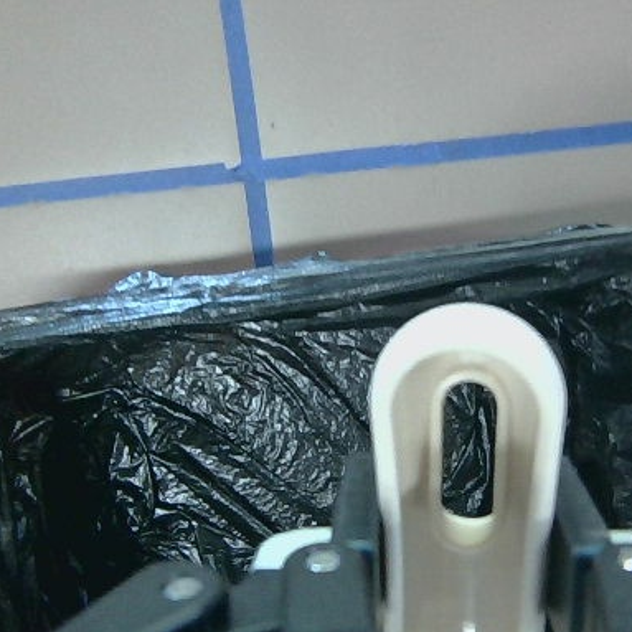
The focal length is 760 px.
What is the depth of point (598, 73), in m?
0.343
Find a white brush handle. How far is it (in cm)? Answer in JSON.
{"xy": [464, 576], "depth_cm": 15.1}
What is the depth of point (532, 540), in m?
0.136
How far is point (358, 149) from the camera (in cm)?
35.2
